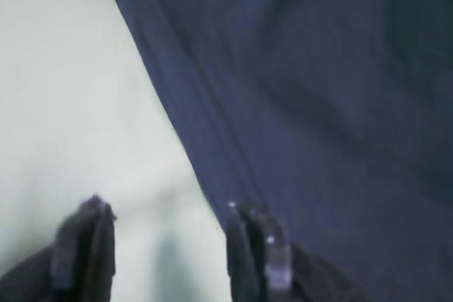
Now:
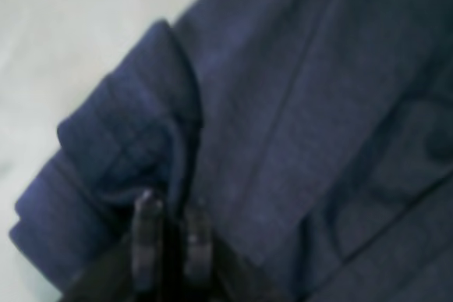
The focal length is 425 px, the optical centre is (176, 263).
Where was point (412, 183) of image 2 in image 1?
out of view
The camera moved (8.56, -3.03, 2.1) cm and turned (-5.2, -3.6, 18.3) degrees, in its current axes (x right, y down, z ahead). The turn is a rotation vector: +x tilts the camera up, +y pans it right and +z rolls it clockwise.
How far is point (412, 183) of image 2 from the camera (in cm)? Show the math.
Match in image 1: out of view, so can't triangulate
Depth ≈ 14.8 cm
